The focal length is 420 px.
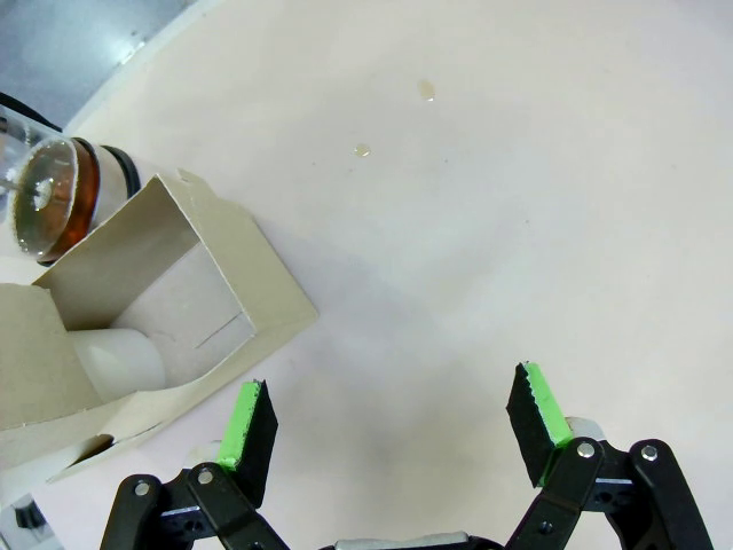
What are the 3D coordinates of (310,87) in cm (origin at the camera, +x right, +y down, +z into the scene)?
(-3.7, -12.8, 25.3)

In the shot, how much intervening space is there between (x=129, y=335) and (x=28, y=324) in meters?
0.107

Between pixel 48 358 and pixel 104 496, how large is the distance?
8.13 inches

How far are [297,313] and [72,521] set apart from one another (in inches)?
12.98

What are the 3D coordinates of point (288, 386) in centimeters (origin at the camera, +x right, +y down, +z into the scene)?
(-4.8, 6.5, 24.7)

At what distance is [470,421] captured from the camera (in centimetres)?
23.1

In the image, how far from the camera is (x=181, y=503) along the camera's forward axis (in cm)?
8.5

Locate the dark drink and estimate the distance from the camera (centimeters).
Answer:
(50, 201), 19.7 centimeters

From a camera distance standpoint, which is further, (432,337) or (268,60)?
(268,60)

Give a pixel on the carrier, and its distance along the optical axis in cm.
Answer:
(173, 297), 26.1 cm

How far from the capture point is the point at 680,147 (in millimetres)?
215

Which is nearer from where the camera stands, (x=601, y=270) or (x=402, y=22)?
(x=601, y=270)

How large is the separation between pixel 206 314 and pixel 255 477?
17.0cm

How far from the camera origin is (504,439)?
0.745 feet

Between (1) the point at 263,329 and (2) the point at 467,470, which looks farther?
(2) the point at 467,470

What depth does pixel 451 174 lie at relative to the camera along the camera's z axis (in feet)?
0.781

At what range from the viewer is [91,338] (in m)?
0.208

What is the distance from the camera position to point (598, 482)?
0.080m

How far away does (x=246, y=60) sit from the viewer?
0.262 metres
